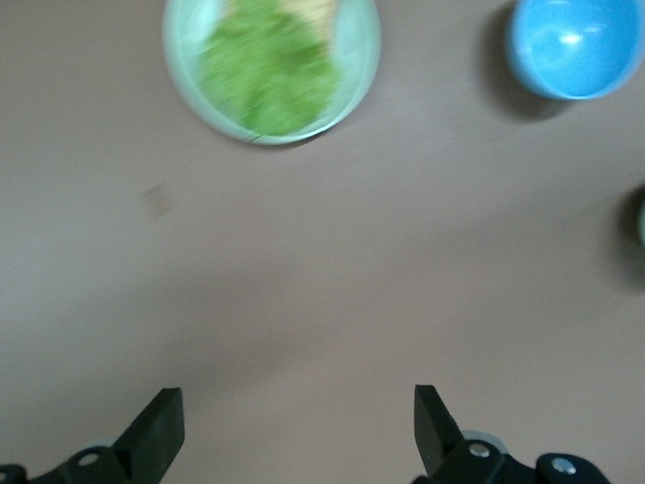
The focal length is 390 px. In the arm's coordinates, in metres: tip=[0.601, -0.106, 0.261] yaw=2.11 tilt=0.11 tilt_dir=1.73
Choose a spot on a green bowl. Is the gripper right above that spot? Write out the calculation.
Green bowl: at (191, 19)
Where the gripper would land: (292, 272)
Gap right in the picture ≈ -0.089 m
Gap up in the picture ≈ 0.255 m
Picture right, in the arm's axes = (cos(yaw), sin(yaw)) = (cos(2.11), sin(2.11)) = (-0.513, 0.858)
Picture up, in the arm's axes = (-sin(yaw), cos(yaw)) = (-0.858, -0.513)
Move = gap right · picture right + gap up · picture up = -0.089 · (-0.513, 0.858) + 0.255 · (-0.858, -0.513) = (-0.173, -0.207) m
New position = tip + move = (0.601, -0.106) + (-0.173, -0.207) = (0.428, -0.313) m
Length of the move = √((-0.173)² + (-0.207)²) = 0.270 m
Lined up (within 0.02 m)? 0.270 ≥ 0.02, so no
